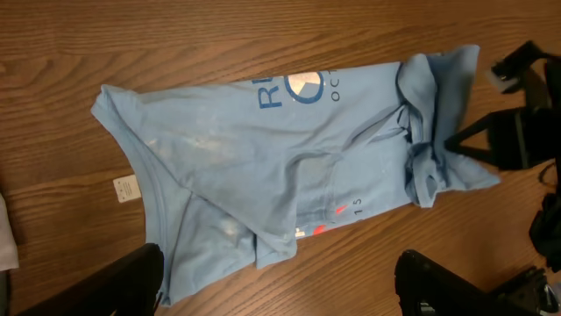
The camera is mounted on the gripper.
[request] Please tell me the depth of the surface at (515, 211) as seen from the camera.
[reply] 21.6 in
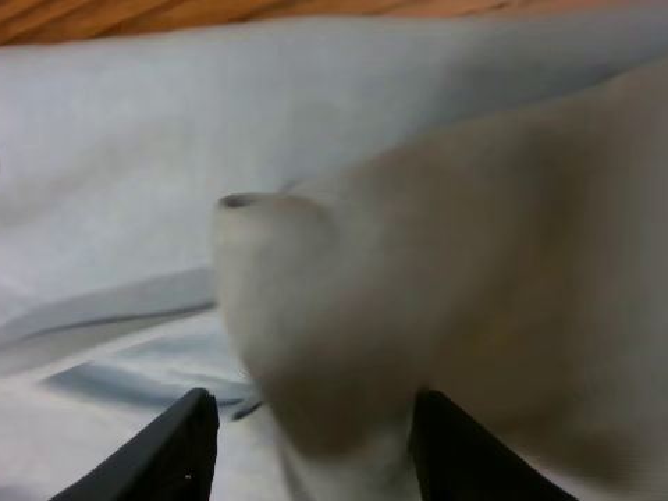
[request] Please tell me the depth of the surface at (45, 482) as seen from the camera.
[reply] 6.9 in
